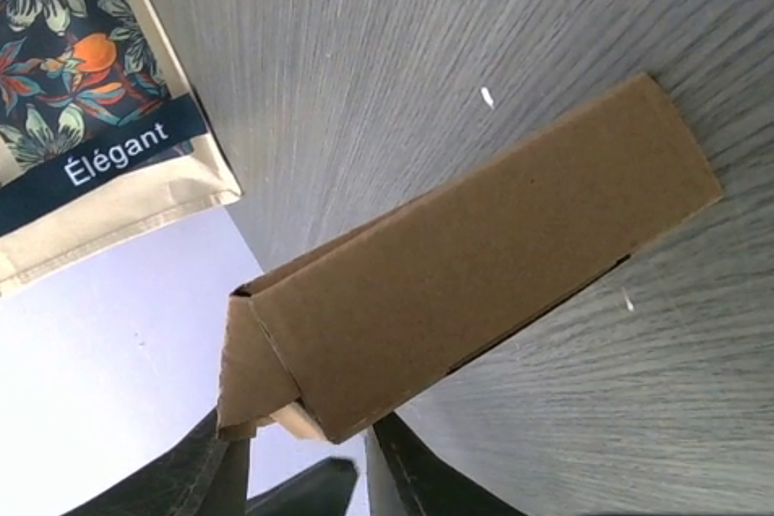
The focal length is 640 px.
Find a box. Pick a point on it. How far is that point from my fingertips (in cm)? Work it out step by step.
Where the fingertips would meet: at (308, 418), depth ≈ 14.9 cm
Box: at (348, 330), depth ≈ 11.1 cm
Forward = object depth - fingertip depth = 11.1 - 14.9 = -3.8 cm
Right of the fingertips ≈ 0.8 cm
Down from the fingertips ≈ -2.0 cm
Total distance = √(forward² + right² + down²) = √((-3.8)² + 0.8² + (-2.0)²) = 4.4 cm
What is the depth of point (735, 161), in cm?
10.6
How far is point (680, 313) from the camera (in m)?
0.138
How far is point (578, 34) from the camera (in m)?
0.122
